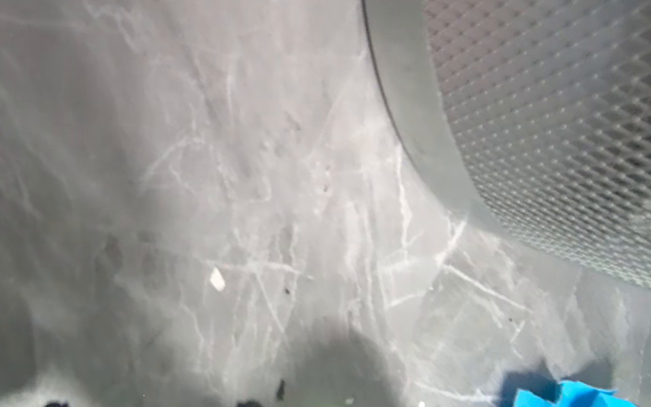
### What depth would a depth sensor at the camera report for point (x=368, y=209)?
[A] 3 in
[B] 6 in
[B]

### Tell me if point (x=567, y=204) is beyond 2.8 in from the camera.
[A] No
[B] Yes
[B]

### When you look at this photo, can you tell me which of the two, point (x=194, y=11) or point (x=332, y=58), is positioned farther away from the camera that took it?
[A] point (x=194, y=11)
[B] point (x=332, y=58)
[B]

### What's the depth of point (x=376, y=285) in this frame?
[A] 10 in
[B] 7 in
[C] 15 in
[B]

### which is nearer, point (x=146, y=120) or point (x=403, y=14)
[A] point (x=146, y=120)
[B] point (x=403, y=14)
[A]

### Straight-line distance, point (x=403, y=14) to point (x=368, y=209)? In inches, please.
2 in

